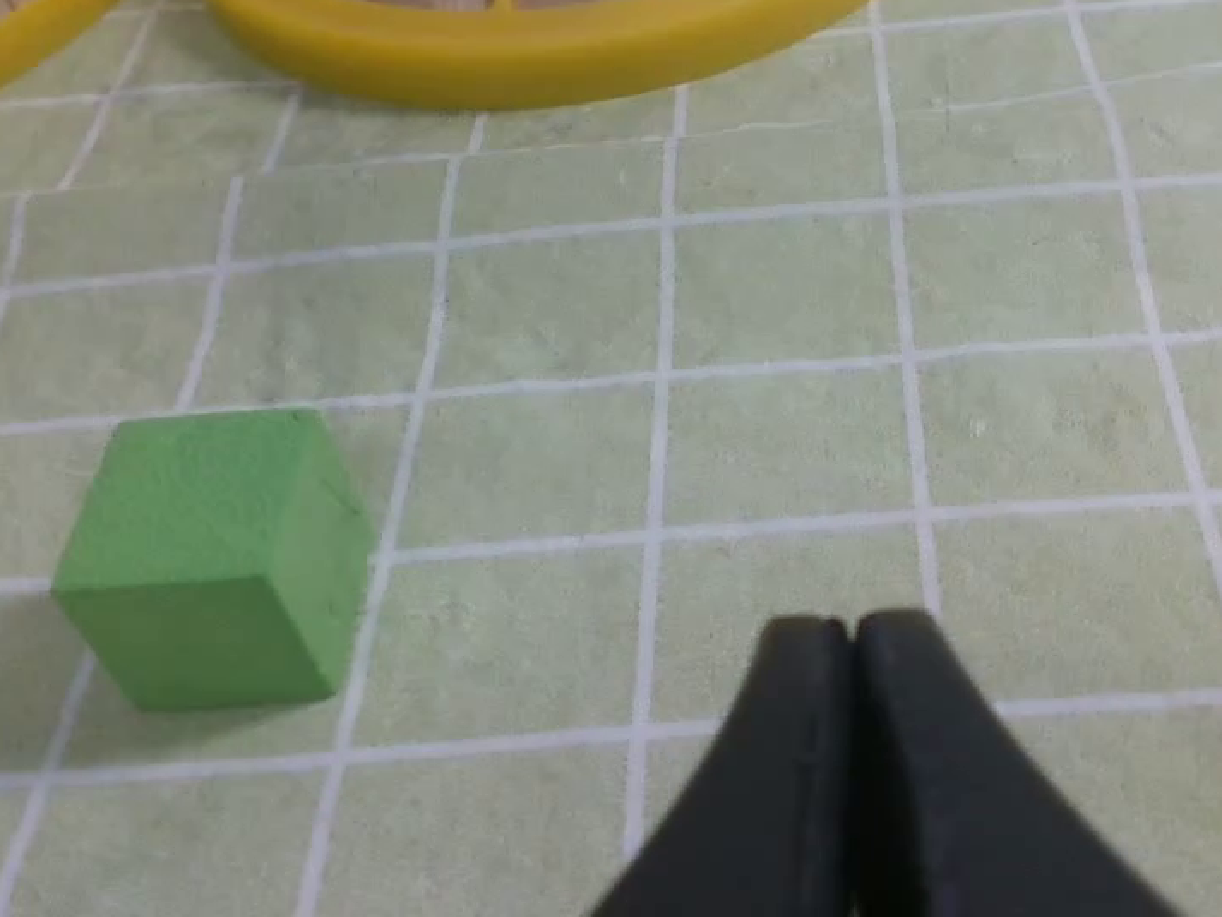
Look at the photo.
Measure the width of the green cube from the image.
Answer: 4.9 centimeters.
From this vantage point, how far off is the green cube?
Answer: 23.2 centimeters.
